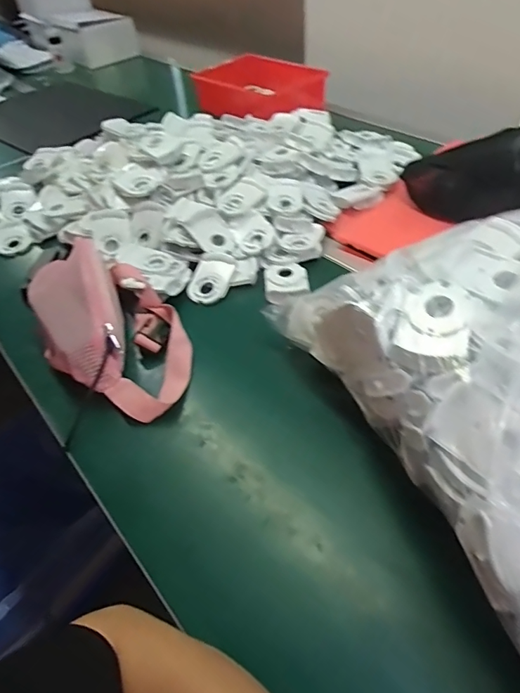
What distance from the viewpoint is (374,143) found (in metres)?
0.902

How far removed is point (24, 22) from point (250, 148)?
1614mm

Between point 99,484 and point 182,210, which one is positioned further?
point 182,210

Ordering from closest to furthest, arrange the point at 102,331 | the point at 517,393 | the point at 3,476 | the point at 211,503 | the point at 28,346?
the point at 517,393, the point at 211,503, the point at 102,331, the point at 28,346, the point at 3,476

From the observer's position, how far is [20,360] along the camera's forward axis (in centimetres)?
59.9

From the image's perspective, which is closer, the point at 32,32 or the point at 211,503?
the point at 211,503

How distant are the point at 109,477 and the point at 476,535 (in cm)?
33.1

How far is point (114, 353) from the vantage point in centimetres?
52.1

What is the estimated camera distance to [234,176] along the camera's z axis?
0.741 m

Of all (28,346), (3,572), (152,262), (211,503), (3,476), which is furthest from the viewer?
(3,476)

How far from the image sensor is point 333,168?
78.3 cm

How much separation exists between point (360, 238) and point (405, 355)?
374mm

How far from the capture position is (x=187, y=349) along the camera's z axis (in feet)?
1.818

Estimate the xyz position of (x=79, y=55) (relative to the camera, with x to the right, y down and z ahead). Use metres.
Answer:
(-0.601, -0.965, 1.491)

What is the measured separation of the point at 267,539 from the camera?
1.315ft

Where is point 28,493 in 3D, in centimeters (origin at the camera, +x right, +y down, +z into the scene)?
(-56.3, 35.8, 109.1)

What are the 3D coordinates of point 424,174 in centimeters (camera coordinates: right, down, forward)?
(26.0, -27.1, 70.8)

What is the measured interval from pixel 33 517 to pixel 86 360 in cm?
76.5

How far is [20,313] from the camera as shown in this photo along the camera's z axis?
63.3 cm

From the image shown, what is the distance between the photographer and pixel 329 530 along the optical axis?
1.308 feet

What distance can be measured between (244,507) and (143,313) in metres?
0.298

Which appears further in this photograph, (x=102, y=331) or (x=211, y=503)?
(x=102, y=331)

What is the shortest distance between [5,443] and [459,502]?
1121mm
